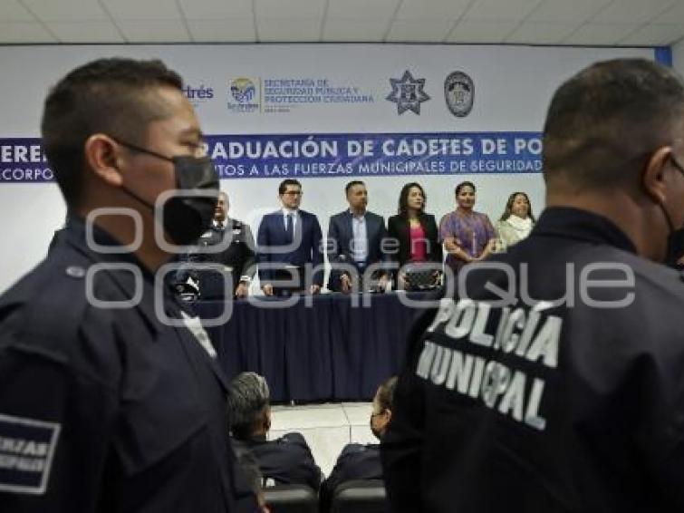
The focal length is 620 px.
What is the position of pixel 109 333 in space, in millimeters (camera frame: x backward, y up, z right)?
(-811, -101, -306)

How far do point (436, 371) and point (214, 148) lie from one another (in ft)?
20.4

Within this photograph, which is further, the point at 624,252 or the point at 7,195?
the point at 7,195

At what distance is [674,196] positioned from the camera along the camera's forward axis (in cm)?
86

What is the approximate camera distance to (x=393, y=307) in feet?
16.3

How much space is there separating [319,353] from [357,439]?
976mm

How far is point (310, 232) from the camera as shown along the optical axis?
5730 millimetres

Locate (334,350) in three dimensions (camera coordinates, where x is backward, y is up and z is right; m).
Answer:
(-4.93, -0.75, -0.06)

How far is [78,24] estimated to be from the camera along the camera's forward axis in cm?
612

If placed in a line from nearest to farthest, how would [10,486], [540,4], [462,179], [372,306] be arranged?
[10,486] → [372,306] → [540,4] → [462,179]

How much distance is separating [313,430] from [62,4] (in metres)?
4.47

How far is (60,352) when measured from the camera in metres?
0.75

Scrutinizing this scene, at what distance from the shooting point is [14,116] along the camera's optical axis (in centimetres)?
663

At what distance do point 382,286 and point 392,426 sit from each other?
163 inches

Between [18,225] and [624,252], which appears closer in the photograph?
[624,252]

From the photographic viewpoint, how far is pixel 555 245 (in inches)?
34.0

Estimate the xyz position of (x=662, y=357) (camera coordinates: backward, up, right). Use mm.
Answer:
(-675, -110, 350)

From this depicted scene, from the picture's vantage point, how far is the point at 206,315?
4.76 meters

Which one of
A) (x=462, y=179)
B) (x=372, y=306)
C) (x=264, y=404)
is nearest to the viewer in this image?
(x=264, y=404)

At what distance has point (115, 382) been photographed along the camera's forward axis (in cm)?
78

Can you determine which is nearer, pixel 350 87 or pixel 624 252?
pixel 624 252

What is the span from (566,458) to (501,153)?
6770 millimetres

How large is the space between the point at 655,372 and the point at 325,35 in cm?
654
